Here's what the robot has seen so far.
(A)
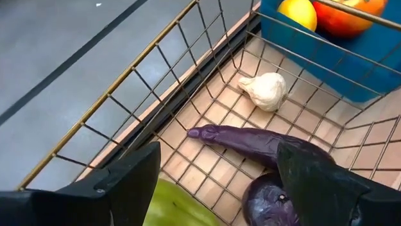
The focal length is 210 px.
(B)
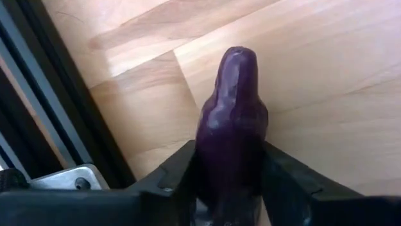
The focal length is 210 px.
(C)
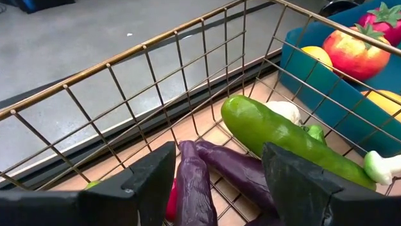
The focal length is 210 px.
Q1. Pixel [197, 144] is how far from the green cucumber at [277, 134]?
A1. 3.1 inches

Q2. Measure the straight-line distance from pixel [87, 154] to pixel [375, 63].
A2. 14.5 inches

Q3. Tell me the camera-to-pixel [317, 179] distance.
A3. 2.6 inches

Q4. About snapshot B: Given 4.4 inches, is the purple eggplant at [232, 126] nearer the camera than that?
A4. yes

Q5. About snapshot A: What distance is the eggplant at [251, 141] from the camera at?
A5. 8.6 inches

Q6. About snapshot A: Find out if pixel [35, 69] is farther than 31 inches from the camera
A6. yes

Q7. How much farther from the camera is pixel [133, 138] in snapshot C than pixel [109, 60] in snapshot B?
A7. 4.7 inches

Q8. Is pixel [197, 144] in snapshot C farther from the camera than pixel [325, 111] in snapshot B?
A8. yes

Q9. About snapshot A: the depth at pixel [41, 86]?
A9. 54.4 inches

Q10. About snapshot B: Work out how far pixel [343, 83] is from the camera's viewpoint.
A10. 3.5 inches

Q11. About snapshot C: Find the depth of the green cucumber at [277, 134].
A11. 6.9 inches

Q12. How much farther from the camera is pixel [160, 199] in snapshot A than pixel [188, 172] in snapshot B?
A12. 4.4 inches

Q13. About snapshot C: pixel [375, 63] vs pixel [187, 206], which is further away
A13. pixel [375, 63]

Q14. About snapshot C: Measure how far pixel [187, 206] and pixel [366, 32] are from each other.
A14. 12.6 inches

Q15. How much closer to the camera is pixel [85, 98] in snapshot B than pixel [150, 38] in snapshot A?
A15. 51.3 inches

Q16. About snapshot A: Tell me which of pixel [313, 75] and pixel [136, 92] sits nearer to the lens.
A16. pixel [313, 75]

